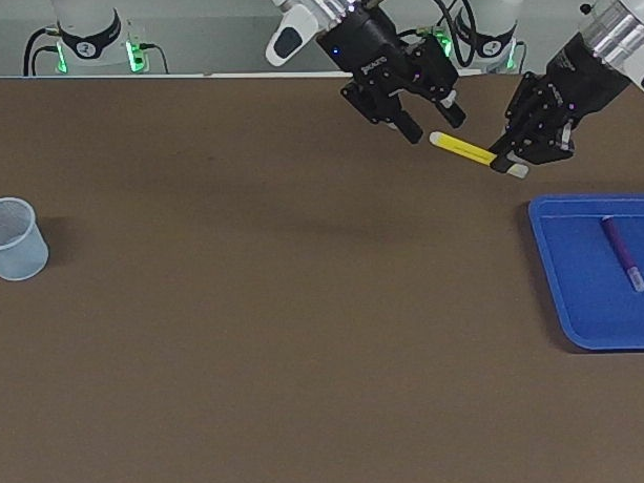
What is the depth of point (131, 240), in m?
1.024
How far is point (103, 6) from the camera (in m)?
1.243
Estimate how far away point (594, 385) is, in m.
0.894
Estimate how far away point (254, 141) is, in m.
1.146
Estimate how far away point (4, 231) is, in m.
0.997
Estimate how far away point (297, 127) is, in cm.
116.8
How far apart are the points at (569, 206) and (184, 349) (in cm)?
65.4
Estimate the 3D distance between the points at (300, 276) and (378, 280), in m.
0.120
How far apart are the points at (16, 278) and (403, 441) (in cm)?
61.1
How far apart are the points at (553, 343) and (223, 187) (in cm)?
56.5
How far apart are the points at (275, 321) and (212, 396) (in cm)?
14.0
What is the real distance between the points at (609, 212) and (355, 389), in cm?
51.8
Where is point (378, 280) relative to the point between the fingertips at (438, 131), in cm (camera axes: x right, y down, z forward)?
-3.5, 20.2, 25.4
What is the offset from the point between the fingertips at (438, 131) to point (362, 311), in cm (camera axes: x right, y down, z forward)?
-6.2, 24.4, 22.5
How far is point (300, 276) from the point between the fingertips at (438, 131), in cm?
35.6
